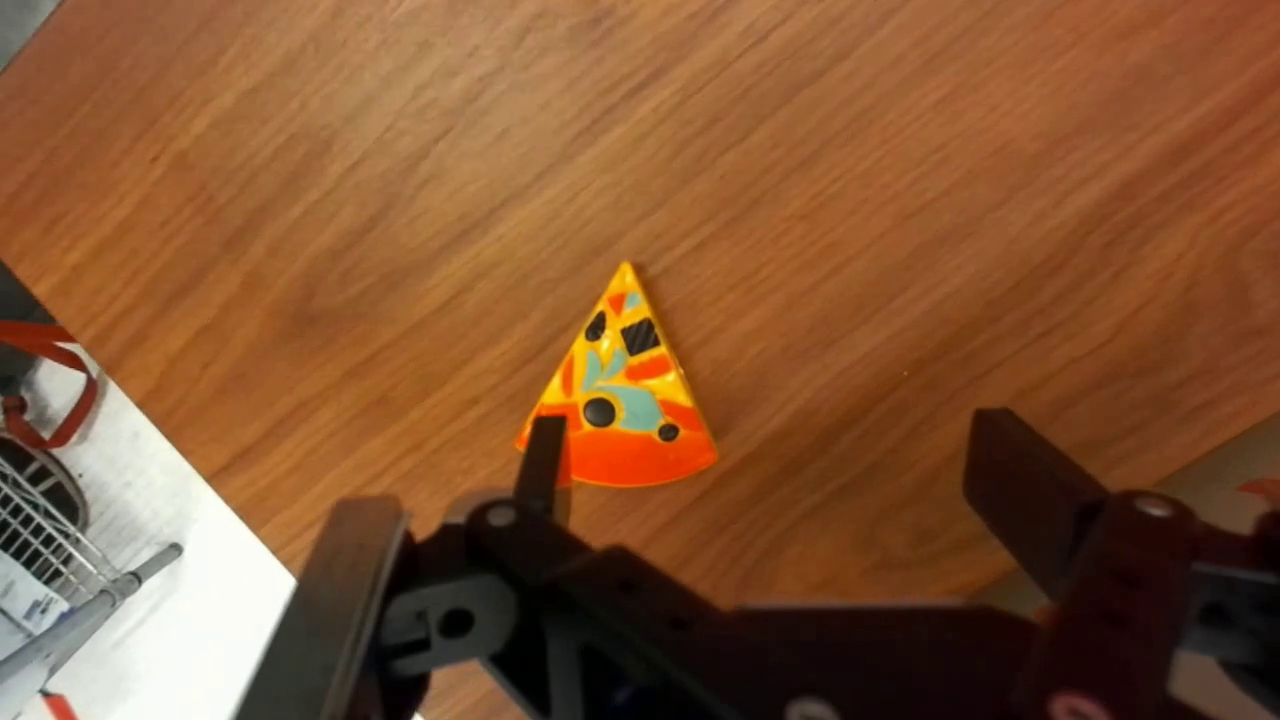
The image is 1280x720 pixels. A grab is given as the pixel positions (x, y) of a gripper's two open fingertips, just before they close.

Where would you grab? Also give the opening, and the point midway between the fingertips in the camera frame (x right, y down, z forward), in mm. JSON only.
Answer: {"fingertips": [[504, 413], [751, 385]], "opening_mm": 82, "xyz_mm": [-6, 12, 240]}

